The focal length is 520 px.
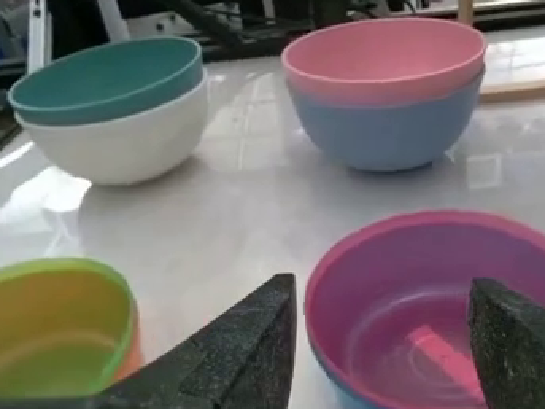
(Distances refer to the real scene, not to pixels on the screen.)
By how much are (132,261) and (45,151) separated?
0.115m

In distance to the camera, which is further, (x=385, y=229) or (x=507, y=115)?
(x=507, y=115)

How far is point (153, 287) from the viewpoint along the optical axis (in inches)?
13.36

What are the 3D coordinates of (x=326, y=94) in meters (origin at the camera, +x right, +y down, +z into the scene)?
(0.037, -0.074, 0.343)

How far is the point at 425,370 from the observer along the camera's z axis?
0.232 meters

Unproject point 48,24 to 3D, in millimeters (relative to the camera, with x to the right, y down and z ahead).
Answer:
(-266, -216, 652)

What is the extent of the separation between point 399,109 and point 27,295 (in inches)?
9.59

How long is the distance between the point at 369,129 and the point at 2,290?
0.235 m

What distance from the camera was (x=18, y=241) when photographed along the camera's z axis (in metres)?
0.418

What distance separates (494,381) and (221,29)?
2.293 feet

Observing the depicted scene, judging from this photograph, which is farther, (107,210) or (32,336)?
(107,210)

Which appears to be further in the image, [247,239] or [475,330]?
[247,239]

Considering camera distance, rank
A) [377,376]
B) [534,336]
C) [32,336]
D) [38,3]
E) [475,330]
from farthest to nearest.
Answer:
1. [38,3]
2. [32,336]
3. [377,376]
4. [475,330]
5. [534,336]

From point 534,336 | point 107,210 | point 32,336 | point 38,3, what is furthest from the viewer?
point 38,3

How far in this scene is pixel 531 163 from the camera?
390mm

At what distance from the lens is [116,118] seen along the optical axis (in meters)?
0.378

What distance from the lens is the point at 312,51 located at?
1.430 feet

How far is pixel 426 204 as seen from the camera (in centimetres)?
36.4

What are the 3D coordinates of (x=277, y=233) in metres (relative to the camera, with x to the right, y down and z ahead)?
(0.005, 0.020, 0.365)

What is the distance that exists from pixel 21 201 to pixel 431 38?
1.248ft

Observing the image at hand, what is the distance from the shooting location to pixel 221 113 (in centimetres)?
58.3

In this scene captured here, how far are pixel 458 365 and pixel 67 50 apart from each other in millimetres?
693

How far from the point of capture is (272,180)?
0.433m
